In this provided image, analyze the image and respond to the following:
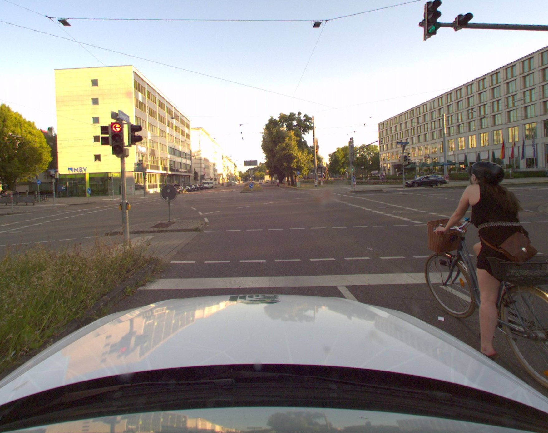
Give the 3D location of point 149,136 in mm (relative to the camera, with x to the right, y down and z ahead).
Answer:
(-25344, -15763, 57874)

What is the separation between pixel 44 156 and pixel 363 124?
54084 mm

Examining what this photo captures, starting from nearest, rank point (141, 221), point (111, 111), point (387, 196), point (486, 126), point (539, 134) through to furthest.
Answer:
point (111, 111)
point (141, 221)
point (387, 196)
point (539, 134)
point (486, 126)

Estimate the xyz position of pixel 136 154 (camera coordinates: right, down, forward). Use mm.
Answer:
(-24882, -10929, 51964)

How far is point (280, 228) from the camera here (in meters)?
10.2

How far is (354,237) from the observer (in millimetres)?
8505

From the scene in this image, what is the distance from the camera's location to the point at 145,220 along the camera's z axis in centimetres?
1346

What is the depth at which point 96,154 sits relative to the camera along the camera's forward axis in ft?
165

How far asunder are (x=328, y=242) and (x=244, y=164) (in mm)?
39037

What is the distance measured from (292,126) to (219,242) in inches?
2436

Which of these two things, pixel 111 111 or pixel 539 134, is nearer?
pixel 111 111

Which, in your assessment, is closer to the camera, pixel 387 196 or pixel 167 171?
pixel 387 196

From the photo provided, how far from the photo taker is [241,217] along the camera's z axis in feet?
43.5

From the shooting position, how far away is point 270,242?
7.96 m

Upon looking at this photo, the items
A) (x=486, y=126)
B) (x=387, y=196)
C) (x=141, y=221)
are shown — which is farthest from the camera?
(x=486, y=126)

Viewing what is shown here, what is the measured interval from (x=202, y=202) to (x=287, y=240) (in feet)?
53.1

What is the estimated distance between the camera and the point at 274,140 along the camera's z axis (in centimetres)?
6911

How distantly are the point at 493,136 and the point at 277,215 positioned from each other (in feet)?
248

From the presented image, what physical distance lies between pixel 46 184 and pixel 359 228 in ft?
262

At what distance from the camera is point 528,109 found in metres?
60.8

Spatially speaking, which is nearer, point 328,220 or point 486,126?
point 328,220

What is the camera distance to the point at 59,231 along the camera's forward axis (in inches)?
450

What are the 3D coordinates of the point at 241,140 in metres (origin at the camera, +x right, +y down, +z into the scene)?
(-3.20, -7.23, 28.27)
